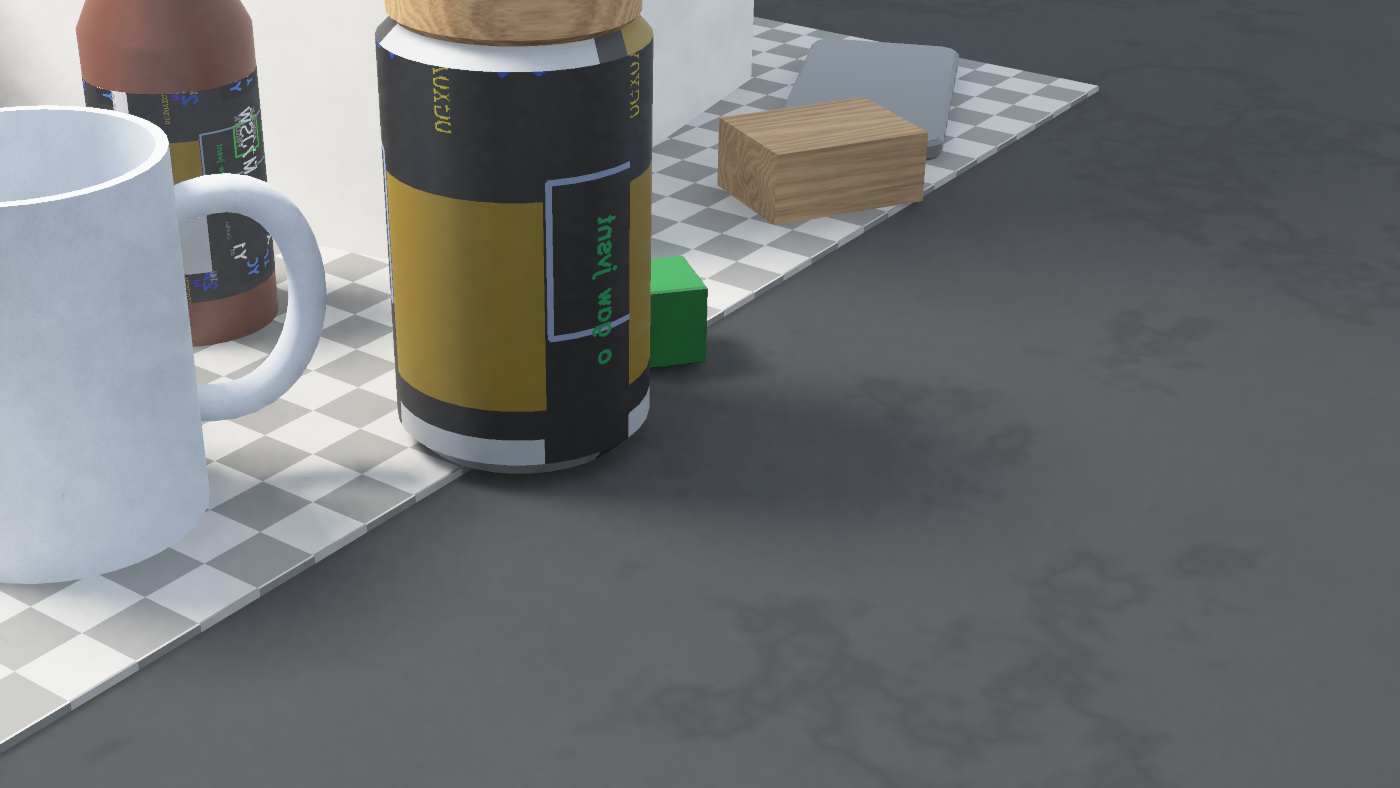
Question: Distance between the block seen at (821, 160) and the mug seen at (116, 340) please
Tell me briefly.
Answer: I get 309 mm.

Question: Is the spot at pixel (376, 599) farther from the camera than the block seen at (821, 160)? (Y/N)
Answer: N

Question: How much distance lies between the spot at pixel (505, 407) and the spot at pixel (754, 250), point to point? Tell me briefly.
Answer: Around 187 mm.

Question: What distance separates the spot at pixel (488, 49) from the spot at pixel (535, 6)? Tell me briefly.
Answer: I get 16 mm.

